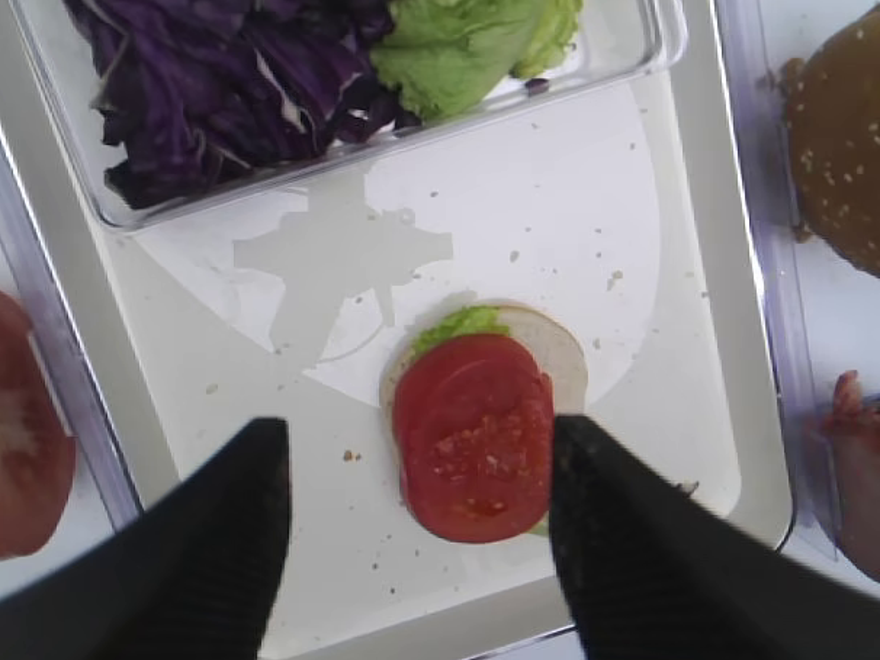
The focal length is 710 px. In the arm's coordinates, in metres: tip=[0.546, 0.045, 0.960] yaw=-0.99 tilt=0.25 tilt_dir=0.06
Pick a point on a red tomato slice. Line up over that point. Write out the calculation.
Red tomato slice: pixel (13, 456)
Going straight down, the gripper lands at: (362, 308)
Offset right in the image ~ -0.120 m
Offset up in the image ~ -0.042 m
Image right, in the arm's axes = (cos(yaw), sin(yaw)) = (cos(-0.99), sin(-0.99)) = (0.549, -0.836)
Image up, in the arm's axes = (-sin(yaw), cos(yaw)) = (0.836, 0.549)
Move = offset right * image right + offset up * image up = -0.120 * (0.549, -0.836) + (-0.042) * (0.836, 0.549) = (-0.101, 0.077) m
Goal = tip + move = (0.546, 0.045) + (-0.101, 0.077) = (0.445, 0.122) m
Length of the move = sqrt((-0.101)**2 + 0.077**2) = 0.127 m
Lined up before the move (within 0.02 m)? 0.127 >= 0.02, so no
